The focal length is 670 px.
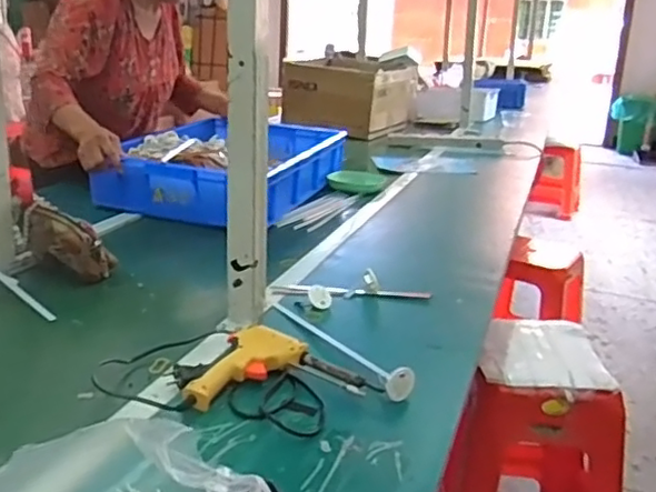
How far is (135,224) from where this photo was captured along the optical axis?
1397 mm

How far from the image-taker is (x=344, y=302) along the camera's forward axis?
106.6 cm

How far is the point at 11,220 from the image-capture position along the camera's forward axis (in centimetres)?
108.5

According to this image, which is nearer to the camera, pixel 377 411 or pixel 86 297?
pixel 377 411

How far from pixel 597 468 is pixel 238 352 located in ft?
2.912

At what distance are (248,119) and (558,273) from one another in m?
1.510

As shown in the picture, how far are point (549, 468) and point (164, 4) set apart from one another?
158.9 centimetres

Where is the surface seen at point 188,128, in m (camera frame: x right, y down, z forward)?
(-0.370, -0.313, 1.761)

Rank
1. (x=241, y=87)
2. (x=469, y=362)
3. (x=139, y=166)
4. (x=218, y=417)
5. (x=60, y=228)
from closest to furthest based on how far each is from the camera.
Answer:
(x=218, y=417) < (x=241, y=87) < (x=469, y=362) < (x=60, y=228) < (x=139, y=166)

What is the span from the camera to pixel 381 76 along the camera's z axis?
252.5 cm

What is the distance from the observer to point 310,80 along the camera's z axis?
2.634 metres

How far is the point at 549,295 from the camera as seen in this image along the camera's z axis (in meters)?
2.139

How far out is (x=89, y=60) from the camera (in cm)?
161.4

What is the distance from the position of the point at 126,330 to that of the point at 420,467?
466mm

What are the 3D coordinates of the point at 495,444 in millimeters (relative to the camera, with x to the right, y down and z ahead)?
(333, 395, 1377)

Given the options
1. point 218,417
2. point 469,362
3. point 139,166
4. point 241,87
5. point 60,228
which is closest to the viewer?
point 218,417

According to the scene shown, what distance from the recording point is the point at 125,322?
3.182 ft

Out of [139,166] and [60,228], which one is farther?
[139,166]

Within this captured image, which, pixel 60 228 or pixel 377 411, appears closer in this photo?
pixel 377 411

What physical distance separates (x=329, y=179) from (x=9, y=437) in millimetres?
1208

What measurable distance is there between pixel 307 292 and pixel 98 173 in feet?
2.141

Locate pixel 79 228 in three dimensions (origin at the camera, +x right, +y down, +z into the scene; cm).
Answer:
(-38.8, -2.8, 104.3)

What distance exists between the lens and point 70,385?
80.3cm
